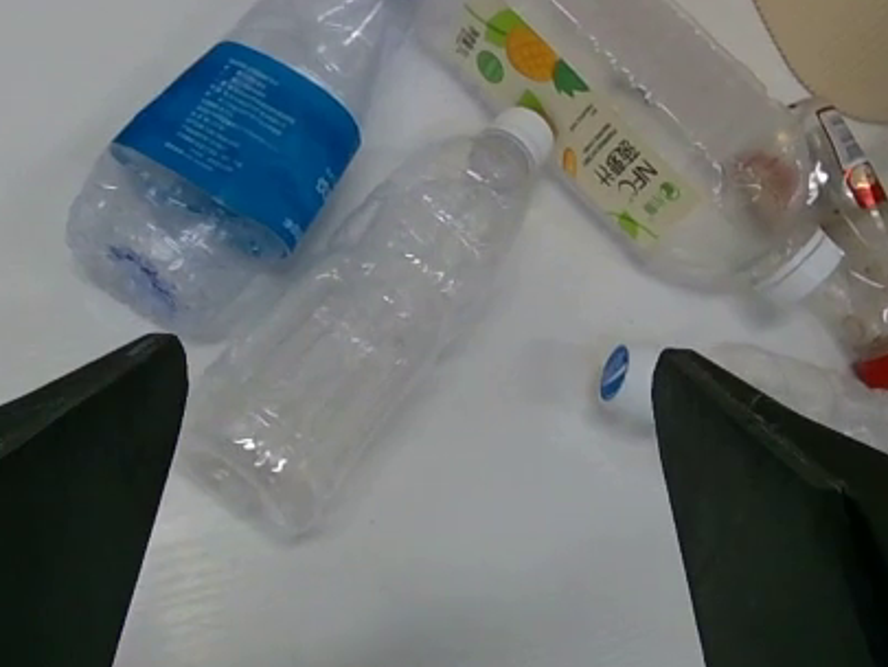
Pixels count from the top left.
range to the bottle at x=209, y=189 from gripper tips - 7.9 inches
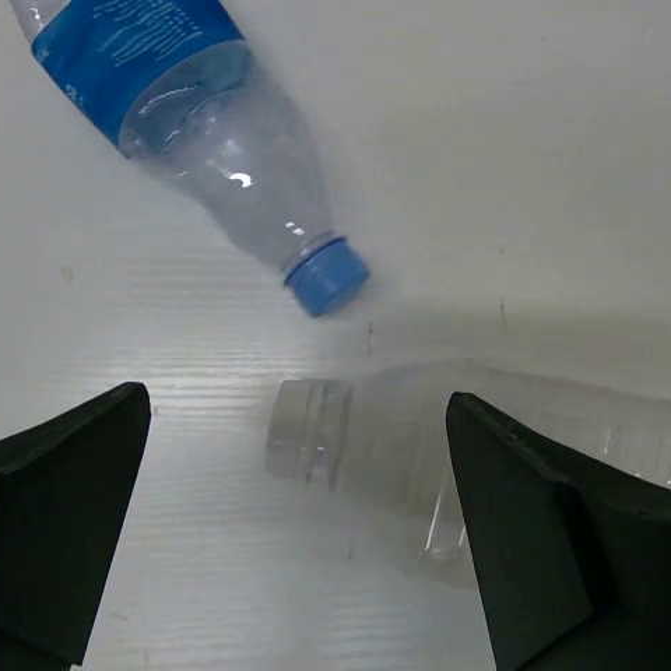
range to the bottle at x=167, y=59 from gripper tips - 6.5 inches
